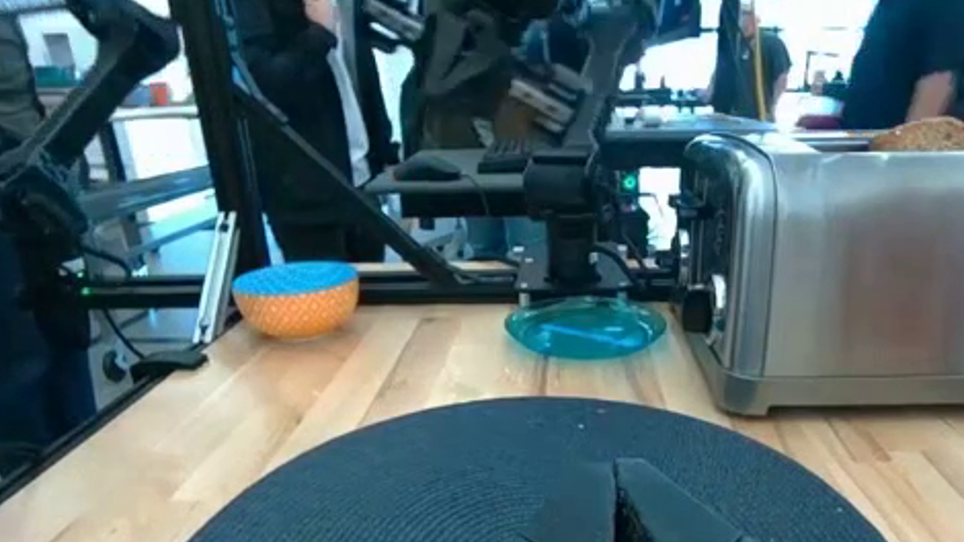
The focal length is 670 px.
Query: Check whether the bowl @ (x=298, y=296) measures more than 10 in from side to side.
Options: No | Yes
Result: No
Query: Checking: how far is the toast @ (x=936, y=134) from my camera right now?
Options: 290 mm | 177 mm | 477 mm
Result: 477 mm
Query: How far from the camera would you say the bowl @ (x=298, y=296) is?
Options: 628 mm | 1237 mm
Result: 628 mm
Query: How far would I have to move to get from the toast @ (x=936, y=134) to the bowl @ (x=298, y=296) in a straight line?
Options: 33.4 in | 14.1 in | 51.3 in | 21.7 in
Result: 21.7 in
